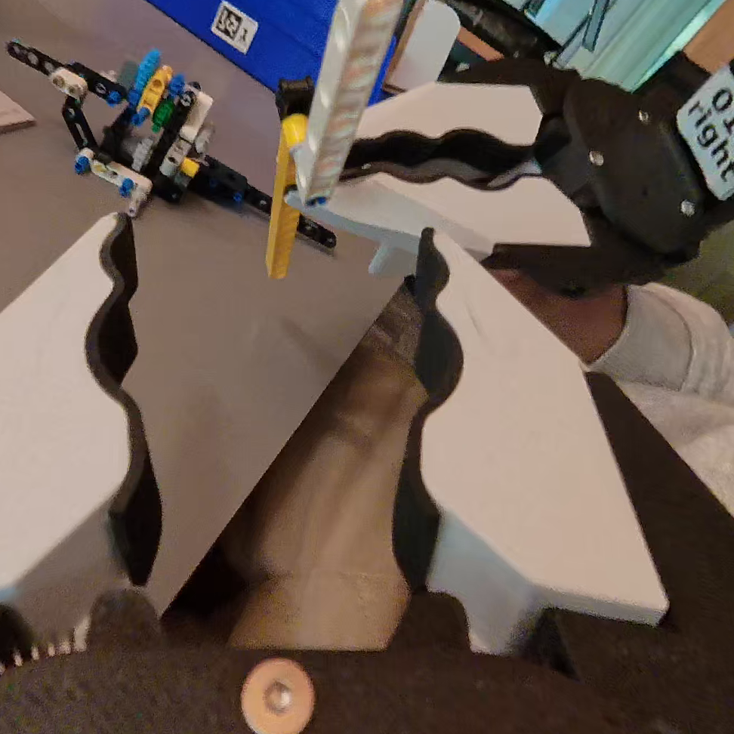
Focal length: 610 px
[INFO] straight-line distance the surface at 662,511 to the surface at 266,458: 16.8 cm
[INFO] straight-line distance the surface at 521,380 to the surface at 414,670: 4.7 cm
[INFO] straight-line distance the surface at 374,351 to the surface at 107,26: 34.1 cm
